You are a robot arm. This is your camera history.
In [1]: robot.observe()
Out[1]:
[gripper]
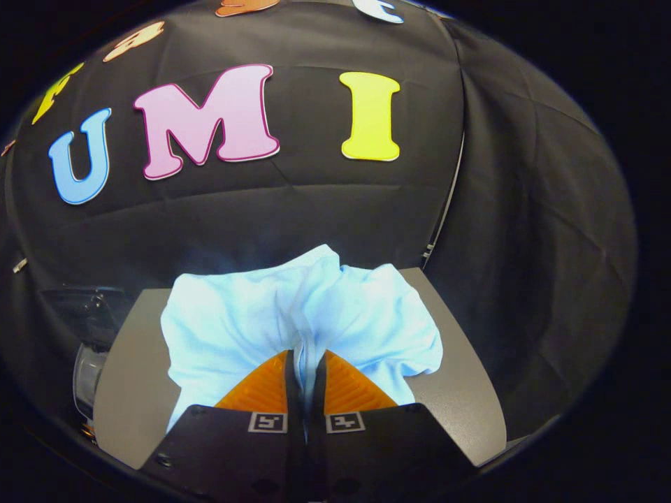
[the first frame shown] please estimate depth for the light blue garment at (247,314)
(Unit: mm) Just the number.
173
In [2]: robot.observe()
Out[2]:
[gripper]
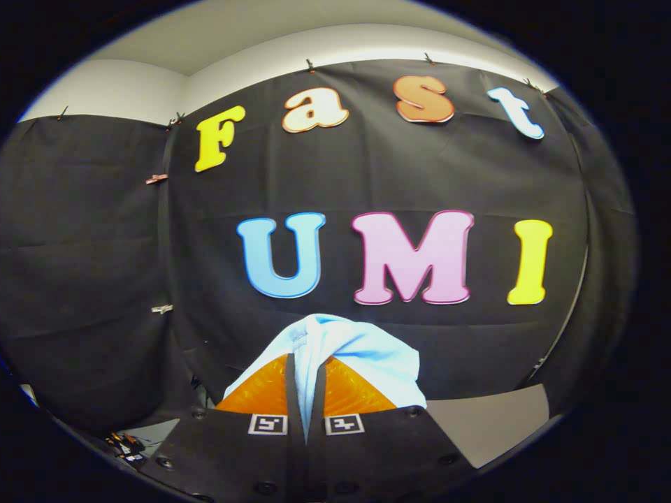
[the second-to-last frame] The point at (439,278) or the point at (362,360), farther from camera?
point at (439,278)
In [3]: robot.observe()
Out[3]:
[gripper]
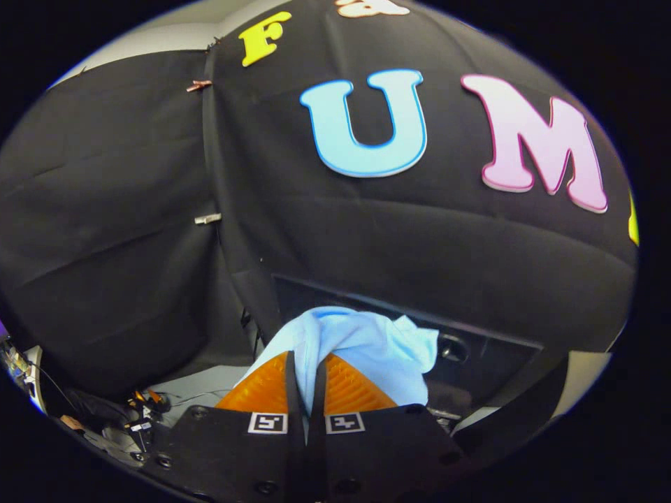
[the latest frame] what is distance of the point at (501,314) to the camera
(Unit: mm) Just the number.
446
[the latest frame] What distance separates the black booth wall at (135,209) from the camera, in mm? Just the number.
540
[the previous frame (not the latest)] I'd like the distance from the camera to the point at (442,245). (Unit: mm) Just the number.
618
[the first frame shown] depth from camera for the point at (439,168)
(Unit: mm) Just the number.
604
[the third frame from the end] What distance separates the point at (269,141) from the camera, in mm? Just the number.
455
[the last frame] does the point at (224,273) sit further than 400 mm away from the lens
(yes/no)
Yes
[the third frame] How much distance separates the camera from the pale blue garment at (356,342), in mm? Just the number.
149
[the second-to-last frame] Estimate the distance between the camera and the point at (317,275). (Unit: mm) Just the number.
718
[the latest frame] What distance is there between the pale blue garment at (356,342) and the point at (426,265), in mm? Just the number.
434
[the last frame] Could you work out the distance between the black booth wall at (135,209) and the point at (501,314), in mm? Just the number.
1145
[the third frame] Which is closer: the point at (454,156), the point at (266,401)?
point at (266,401)
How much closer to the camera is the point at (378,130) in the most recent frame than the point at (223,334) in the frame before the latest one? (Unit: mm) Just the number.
389
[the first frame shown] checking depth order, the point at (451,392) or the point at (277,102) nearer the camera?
point at (451,392)
